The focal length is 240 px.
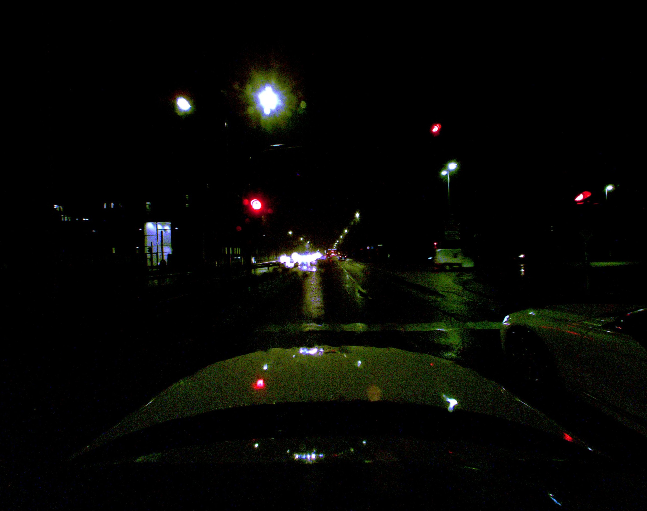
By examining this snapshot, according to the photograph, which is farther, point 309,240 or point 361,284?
point 309,240

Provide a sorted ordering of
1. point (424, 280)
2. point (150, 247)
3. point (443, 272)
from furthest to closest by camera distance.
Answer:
1. point (150, 247)
2. point (443, 272)
3. point (424, 280)

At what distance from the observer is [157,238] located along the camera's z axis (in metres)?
28.3

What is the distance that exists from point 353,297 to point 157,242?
28687 millimetres

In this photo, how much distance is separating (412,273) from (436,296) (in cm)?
916

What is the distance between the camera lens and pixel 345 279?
49.1ft

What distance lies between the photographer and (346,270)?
68.7 ft

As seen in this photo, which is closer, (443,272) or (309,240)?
(443,272)

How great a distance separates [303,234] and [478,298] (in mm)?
39217

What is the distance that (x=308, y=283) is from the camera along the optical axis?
12885mm

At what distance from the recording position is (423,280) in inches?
529

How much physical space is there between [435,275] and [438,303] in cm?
896

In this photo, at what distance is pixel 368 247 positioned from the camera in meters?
52.9

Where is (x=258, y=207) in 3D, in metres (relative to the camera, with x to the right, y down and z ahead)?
(-2.53, -1.67, 8.80)

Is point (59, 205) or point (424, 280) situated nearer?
point (59, 205)

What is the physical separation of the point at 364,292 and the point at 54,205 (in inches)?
337

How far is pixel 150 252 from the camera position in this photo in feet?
88.6

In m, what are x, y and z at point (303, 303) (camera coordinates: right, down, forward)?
(-0.80, 1.58, 7.80)

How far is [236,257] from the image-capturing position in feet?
203

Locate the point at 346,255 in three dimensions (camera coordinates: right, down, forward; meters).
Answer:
(4.28, 0.24, 57.35)

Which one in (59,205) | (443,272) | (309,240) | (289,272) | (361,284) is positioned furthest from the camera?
(309,240)

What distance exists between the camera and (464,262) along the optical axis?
63.1 feet

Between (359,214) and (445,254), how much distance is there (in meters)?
40.5
